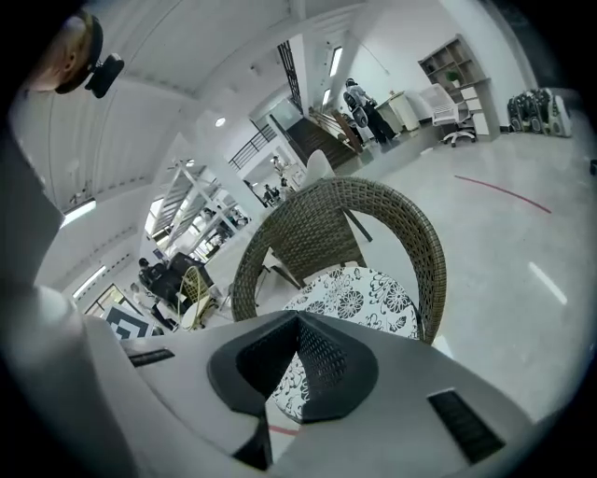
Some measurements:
| measured depth of the cushion at pixel <359, 294> | 0.34 m |
| the chair at pixel <373, 206> depth | 0.26 m |
| the spot at pixel <196, 175> depth from viewpoint | 1.87 m |
| measured depth of the spot at pixel <408, 168> | 1.50 m |
| lens-to-spot at pixel <244, 197> distance | 2.06 m |
| depth difference (the spot at pixel <192, 240> farther than the spot at pixel <393, 328>) | 1.87 m |
| farther from lens, the spot at pixel <324, 131> or the spot at pixel <243, 175> | the spot at pixel <243, 175> |
